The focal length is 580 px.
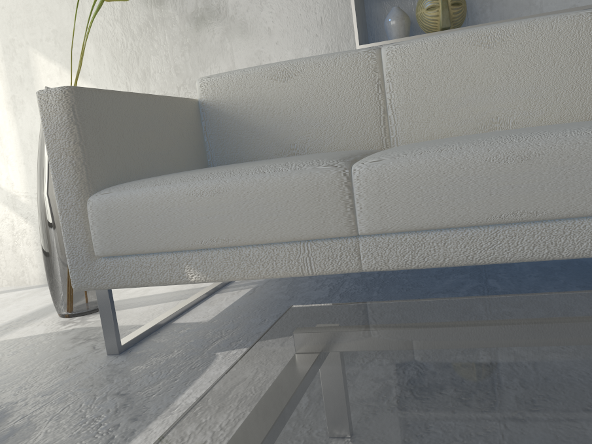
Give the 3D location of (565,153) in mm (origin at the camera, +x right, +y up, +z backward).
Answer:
(444, 113, -946)

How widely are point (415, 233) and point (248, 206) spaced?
1.05ft

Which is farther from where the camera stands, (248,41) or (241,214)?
(248,41)

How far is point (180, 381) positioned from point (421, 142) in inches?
26.7

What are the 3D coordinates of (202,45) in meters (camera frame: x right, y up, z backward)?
(-0.32, 0.60, -1.99)

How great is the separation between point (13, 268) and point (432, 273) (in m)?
1.68

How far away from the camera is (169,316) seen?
59.6 inches

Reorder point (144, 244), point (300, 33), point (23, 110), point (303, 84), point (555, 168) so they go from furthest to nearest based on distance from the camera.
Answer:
1. point (23, 110)
2. point (300, 33)
3. point (303, 84)
4. point (144, 244)
5. point (555, 168)

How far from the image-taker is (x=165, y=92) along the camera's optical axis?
2.05m

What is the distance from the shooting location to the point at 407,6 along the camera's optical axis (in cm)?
198

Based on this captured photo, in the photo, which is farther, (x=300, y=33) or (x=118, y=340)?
(x=300, y=33)

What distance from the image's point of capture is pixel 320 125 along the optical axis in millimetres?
1669

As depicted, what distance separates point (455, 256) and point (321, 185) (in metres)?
0.27

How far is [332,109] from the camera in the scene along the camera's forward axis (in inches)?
65.0

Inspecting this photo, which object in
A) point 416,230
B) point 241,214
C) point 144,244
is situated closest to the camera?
point 416,230

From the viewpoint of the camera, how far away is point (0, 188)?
2.32m

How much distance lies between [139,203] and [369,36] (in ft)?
3.91

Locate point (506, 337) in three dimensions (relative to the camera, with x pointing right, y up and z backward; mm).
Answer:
(206, -113, -562)

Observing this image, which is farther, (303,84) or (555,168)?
(303,84)

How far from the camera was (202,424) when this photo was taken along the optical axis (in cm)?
47

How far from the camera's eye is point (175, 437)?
0.45 meters

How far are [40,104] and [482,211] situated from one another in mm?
921

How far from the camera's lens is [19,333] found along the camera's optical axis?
160 cm
